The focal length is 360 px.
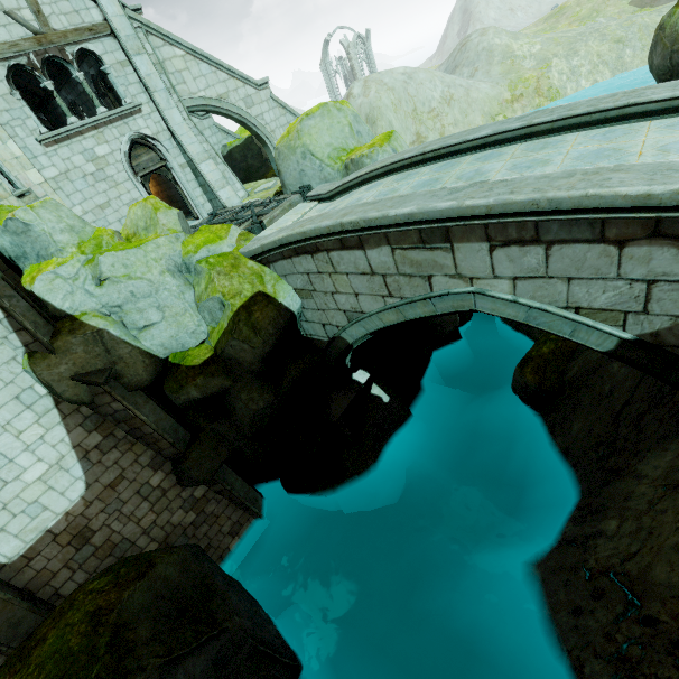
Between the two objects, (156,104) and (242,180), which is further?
(242,180)

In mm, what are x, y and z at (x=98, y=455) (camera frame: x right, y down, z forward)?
(-5866, 2812, 8807)

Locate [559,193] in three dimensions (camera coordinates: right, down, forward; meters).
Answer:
(2.42, -1.61, 3.90)

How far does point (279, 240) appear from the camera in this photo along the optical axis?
727 cm

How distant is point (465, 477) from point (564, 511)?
11.9 feet

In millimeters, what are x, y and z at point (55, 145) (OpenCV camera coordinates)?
(-8528, -5851, 10800)

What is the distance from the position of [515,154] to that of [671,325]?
3733 mm

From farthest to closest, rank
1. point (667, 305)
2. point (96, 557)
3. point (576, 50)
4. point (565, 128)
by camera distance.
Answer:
point (576, 50) → point (96, 557) → point (565, 128) → point (667, 305)

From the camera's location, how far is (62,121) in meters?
18.0

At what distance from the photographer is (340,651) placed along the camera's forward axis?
10.1 metres

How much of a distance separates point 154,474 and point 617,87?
51842 millimetres

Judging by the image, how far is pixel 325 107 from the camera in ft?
36.3

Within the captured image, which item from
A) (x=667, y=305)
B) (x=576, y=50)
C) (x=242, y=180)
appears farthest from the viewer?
(x=576, y=50)

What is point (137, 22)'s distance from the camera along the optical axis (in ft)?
38.6

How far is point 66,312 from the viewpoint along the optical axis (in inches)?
318

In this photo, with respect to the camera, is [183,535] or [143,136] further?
[143,136]

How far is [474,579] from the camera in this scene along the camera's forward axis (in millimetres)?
9672

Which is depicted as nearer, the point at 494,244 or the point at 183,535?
the point at 494,244

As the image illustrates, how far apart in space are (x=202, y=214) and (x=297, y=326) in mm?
8275

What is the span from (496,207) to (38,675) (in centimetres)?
1040

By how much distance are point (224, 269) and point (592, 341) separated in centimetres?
714

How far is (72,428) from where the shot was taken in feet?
27.7

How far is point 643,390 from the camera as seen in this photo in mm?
7688
